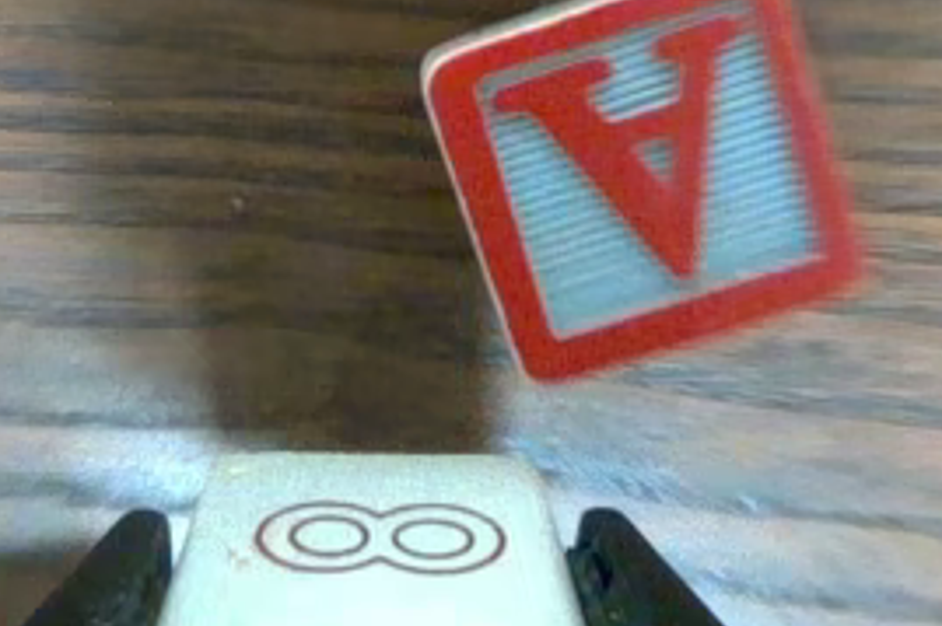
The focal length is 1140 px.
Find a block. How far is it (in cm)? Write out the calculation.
Location: (628, 117)
Edges: (471, 226), (820, 109)
Size in the image = √((820 − 471)² + (226 − 109)²) = 368 px
True size ≈ 2.9 cm
Distance from the camera = focal length × true size / size in the image = 1140 × 2.9 / 368 = 9.0 cm
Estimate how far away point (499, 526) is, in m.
0.092
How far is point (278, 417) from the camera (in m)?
0.127
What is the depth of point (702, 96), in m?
0.090
